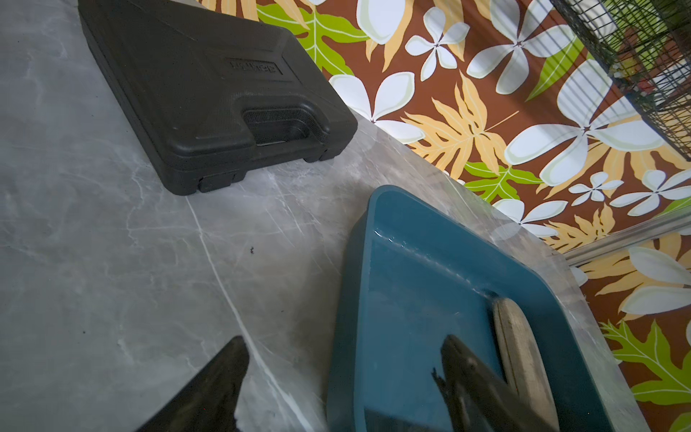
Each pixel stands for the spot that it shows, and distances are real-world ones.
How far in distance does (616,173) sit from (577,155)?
11.1cm

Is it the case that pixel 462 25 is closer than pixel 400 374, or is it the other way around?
pixel 400 374

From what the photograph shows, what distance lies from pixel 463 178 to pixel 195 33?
570 millimetres

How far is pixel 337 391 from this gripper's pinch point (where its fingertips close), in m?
0.109

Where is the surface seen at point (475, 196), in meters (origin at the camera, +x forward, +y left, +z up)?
(0.582, -0.316, 0.038)

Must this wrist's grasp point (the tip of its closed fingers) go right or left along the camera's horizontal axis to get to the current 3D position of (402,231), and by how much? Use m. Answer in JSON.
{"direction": "right", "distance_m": 0.077}

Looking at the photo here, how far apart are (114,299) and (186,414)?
15.7 centimetres

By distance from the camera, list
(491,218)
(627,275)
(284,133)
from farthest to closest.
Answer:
(627,275)
(491,218)
(284,133)

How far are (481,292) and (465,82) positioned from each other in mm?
348

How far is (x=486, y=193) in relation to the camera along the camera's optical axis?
618 mm

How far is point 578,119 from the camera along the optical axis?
467mm

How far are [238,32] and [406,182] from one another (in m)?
0.323

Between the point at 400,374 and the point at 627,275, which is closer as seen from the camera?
the point at 400,374

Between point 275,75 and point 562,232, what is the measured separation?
825 mm

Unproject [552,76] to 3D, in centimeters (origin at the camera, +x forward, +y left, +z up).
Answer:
(42.1, -36.3, 22.4)

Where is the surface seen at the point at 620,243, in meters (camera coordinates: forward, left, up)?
(0.651, -0.744, -0.075)

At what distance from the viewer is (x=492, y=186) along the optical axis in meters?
0.601

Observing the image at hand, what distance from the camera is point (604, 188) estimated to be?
565 mm

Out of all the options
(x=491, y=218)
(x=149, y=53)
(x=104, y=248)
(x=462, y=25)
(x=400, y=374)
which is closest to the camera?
(x=104, y=248)

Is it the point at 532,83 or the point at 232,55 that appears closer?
the point at 232,55

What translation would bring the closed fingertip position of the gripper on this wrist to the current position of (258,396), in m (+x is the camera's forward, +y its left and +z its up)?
(0.085, 0.064, -0.077)

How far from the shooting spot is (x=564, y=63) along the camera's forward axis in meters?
0.406

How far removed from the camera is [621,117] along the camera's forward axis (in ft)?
1.484

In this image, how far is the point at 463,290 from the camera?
1.191 ft

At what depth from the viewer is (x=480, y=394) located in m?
0.070

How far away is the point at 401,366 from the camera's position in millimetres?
250

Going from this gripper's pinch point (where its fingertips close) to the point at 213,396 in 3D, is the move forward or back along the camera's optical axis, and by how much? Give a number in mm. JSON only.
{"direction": "back", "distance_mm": 23}
